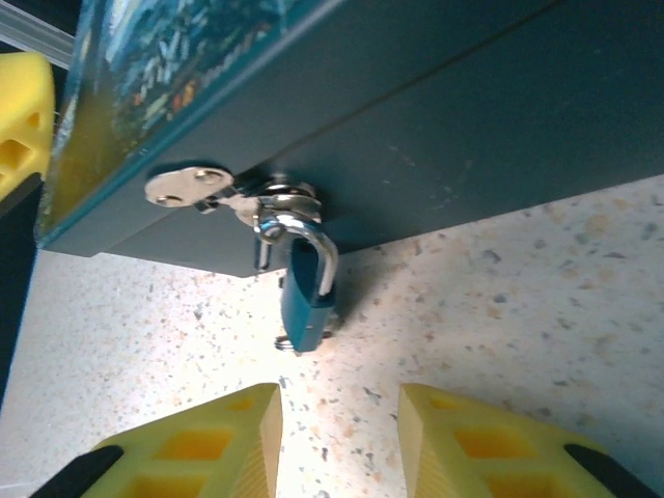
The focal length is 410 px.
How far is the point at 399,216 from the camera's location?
10.0 centimetres

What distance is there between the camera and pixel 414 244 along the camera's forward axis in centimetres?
11.6

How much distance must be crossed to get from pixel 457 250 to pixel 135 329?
213 millimetres

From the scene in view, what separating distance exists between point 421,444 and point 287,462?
78 millimetres

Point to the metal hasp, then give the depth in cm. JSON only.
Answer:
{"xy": [187, 187], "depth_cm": 7.2}

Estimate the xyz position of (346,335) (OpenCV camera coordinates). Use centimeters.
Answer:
(0.4, 2.6, 12.7)

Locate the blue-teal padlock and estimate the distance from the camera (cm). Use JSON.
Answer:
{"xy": [304, 298], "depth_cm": 10.2}

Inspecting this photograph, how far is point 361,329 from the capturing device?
0.405 ft

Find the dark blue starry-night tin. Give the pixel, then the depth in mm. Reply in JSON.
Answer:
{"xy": [467, 93], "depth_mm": 55}

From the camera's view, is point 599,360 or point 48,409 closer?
point 599,360

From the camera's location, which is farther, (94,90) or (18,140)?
(18,140)

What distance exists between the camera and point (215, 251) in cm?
13.1

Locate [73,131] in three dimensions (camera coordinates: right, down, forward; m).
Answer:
(-0.074, -0.035, 0.114)

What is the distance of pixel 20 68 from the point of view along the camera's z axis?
12.6 centimetres

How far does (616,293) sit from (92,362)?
31.9cm

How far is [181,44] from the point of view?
6.4 cm

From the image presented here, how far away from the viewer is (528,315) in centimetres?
9.1

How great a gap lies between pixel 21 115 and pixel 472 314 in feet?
0.48

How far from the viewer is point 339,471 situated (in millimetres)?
118

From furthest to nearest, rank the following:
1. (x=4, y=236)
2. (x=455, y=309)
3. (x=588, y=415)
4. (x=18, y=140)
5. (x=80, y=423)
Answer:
(x=4, y=236), (x=80, y=423), (x=18, y=140), (x=455, y=309), (x=588, y=415)
